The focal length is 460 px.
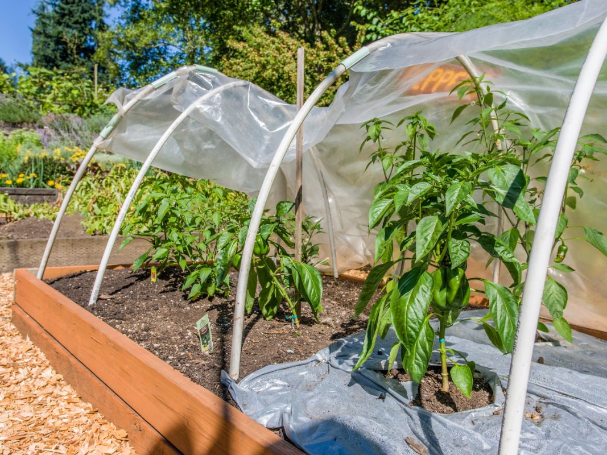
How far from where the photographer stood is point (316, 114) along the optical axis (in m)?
2.68

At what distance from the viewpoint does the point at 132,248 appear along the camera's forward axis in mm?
4102

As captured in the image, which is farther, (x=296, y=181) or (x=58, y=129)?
(x=58, y=129)

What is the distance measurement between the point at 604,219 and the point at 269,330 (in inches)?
68.8

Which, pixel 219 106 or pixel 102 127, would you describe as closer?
pixel 219 106

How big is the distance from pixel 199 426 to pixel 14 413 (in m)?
1.13

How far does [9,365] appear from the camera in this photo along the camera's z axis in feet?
8.03

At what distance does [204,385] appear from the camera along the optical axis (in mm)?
1733

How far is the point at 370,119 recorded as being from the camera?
230cm

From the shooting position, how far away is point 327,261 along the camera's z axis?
3.69m

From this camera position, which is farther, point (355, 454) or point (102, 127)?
point (102, 127)

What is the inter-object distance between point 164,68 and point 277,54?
6.29m

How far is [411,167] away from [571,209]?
1.54 meters

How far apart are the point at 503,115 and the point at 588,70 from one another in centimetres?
155

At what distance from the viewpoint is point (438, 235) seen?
1.15 meters

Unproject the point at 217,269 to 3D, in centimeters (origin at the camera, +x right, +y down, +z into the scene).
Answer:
(-38, 19, 204)

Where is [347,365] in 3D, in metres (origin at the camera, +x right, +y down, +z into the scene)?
(0.18, 0.55, 1.82)

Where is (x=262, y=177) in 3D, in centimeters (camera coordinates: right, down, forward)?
(-31, -37, 344)

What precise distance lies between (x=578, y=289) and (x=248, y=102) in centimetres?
215

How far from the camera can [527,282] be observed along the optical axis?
2.99 feet

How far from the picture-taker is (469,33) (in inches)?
72.2

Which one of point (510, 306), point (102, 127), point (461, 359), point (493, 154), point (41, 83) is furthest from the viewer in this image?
point (41, 83)

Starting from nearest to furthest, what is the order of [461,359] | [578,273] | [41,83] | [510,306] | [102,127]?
[510,306] → [461,359] → [578,273] → [102,127] → [41,83]
